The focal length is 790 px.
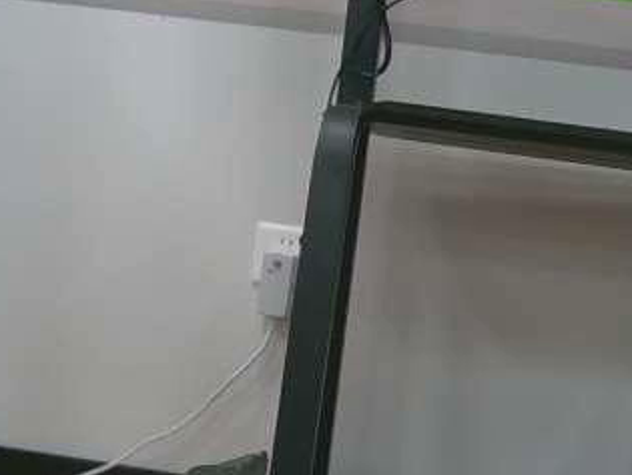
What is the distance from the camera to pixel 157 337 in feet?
3.693

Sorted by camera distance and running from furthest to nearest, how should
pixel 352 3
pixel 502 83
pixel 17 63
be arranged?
pixel 17 63, pixel 502 83, pixel 352 3

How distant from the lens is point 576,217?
1010mm

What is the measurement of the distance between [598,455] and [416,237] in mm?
393

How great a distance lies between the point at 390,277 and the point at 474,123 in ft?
1.227

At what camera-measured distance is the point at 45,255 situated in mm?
1147

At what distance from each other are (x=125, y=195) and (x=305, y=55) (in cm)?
31.2

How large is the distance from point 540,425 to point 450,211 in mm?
320

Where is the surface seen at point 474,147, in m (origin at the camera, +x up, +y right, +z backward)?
(0.104, 0.184, -0.904)

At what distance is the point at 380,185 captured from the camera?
3.468ft

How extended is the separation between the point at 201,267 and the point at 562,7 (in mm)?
591

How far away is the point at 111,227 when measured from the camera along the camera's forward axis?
1.126m

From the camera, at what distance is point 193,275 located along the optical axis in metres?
1.110

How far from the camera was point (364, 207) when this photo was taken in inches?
41.89

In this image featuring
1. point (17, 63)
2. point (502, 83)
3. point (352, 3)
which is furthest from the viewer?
point (17, 63)

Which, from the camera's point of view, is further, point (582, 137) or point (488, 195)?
point (488, 195)

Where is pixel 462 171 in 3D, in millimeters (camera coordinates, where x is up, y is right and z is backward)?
(87, 195, -1034)

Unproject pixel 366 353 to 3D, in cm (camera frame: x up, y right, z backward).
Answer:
(-16.1, 7.0, -107.5)

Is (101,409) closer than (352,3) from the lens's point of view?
No

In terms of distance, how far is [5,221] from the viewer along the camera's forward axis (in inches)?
45.45

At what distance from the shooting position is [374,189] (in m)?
1.060

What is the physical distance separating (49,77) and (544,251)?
0.708 metres

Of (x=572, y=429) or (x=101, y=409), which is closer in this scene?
(x=572, y=429)
